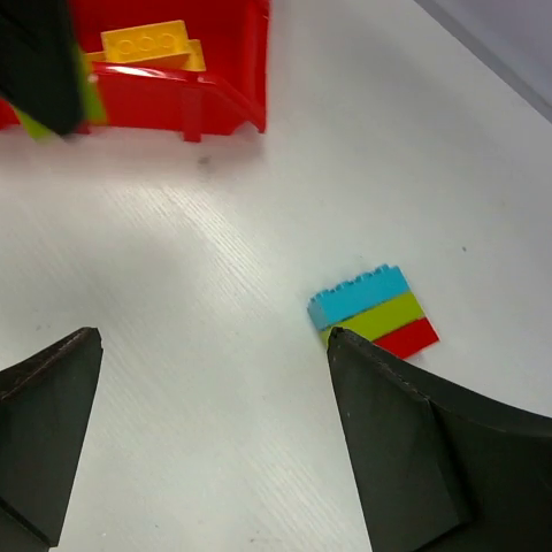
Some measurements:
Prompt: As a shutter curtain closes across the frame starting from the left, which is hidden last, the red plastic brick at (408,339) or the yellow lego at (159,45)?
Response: the red plastic brick

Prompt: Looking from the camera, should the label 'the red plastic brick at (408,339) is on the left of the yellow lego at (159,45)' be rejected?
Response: yes

